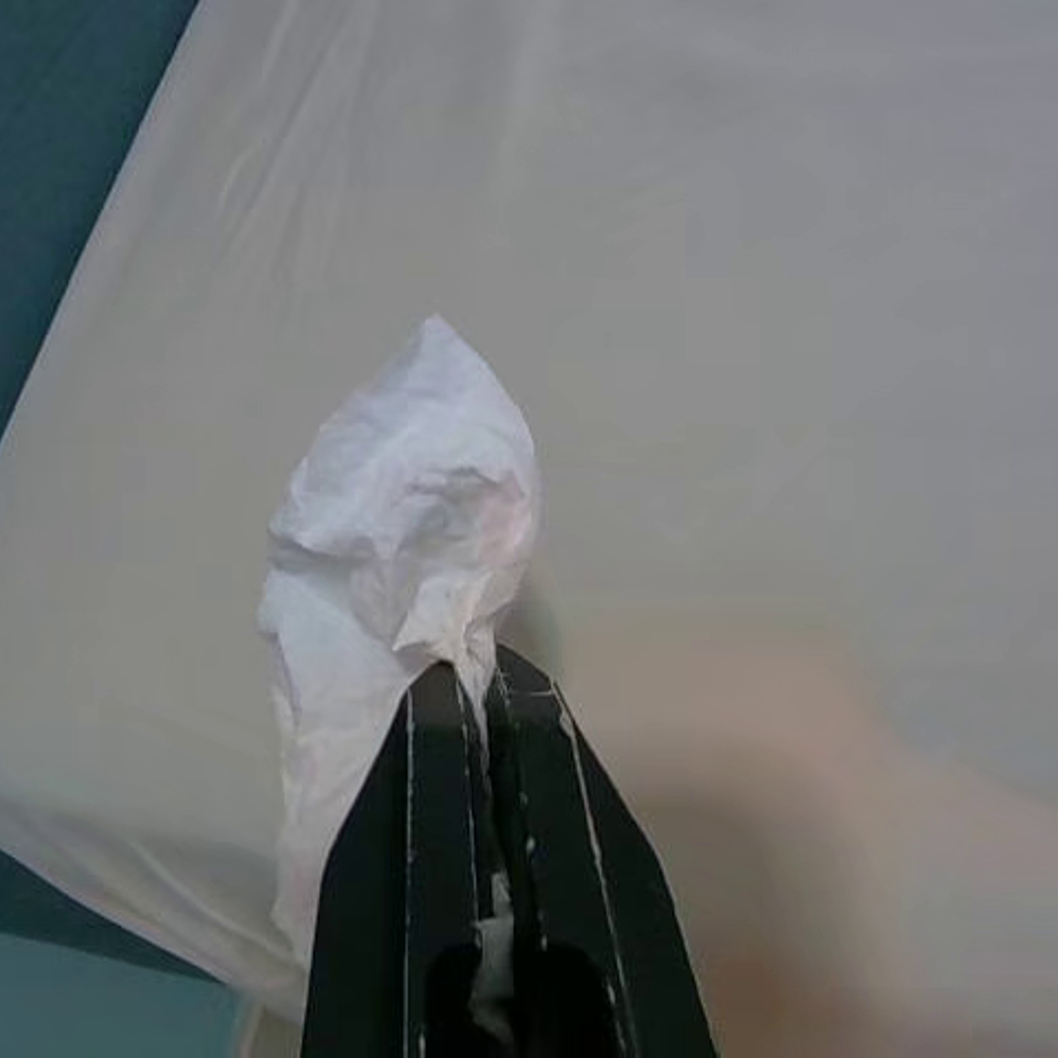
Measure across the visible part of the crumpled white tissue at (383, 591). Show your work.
Actual size: about 8.4 cm
Edge pixels: (277, 924), (463, 343)
Size in pixels = sqrt((463 - 277)^2 + (924 - 343)^2) = 610 px
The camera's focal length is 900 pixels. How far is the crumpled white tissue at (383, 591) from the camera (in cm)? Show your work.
Depth = focal length * actual size / size in pixels = 900 * 8.4 / 610 = 12.4 cm
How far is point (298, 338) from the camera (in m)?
0.305
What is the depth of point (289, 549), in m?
0.125
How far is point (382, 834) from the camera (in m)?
0.078
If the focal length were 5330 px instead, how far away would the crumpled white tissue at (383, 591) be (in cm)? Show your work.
Depth = focal length * actual size / size in pixels = 5330 * 8.4 / 610 = 73.4 cm
